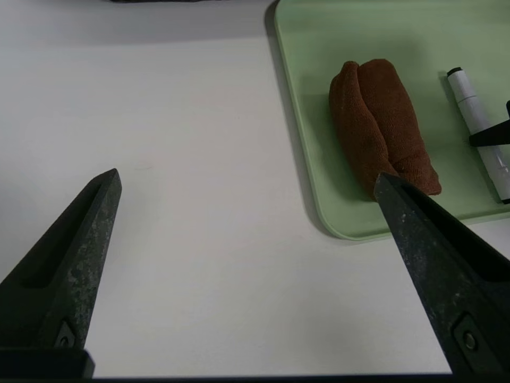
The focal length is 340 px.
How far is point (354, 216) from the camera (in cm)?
32.3
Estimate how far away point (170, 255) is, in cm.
29.3
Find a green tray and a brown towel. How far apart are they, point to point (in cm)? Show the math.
Green tray: pixel (432, 35), depth ~ 39.4 cm
Brown towel: pixel (362, 140), depth ~ 29.1 cm
Gap in the image plane ~ 18.6 cm
Depth gap = 39.4 - 29.1 = 10.3 cm
Straight-line distance = sqrt(gap in the image plane**2 + depth gap**2) = sqrt(18.6**2 + 10.3**2) = 21.3 cm
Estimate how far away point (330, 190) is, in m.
0.326
